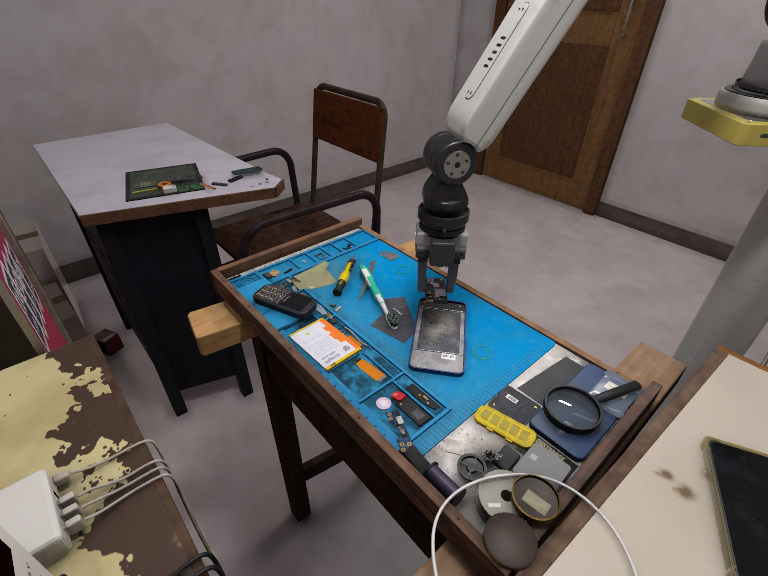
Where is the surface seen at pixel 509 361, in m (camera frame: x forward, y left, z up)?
(0.590, -0.173, -0.101)

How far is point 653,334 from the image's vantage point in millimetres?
1754

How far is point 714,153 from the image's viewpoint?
2091 mm

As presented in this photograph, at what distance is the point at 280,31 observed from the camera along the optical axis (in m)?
2.127

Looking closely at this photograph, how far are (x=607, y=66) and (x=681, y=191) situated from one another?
2.531 ft

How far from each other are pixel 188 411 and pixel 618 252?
217.5 centimetres

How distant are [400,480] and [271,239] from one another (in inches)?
45.82

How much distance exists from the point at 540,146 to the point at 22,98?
2621 millimetres

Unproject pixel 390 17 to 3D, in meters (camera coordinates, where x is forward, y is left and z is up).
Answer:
(2.502, -0.038, 1.584)

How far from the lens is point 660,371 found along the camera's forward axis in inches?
23.96

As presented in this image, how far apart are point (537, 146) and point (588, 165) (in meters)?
0.352

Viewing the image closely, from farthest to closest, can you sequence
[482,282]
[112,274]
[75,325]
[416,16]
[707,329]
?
1. [416,16]
2. [482,282]
3. [75,325]
4. [112,274]
5. [707,329]

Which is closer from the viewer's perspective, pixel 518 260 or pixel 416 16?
pixel 518 260

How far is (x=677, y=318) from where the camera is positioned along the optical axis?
1.839 metres

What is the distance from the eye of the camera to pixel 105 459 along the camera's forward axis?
445mm

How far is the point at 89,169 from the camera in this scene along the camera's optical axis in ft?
3.817

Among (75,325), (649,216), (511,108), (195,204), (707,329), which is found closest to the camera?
(511,108)

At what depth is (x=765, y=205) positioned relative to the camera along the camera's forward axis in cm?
72.8

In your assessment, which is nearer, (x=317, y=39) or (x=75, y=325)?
(x=75, y=325)

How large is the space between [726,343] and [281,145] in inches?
86.85

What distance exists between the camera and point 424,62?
9.254 feet

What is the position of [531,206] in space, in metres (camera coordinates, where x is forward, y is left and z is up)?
(2.738, -0.946, 0.522)

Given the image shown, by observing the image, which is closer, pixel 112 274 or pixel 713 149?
pixel 112 274
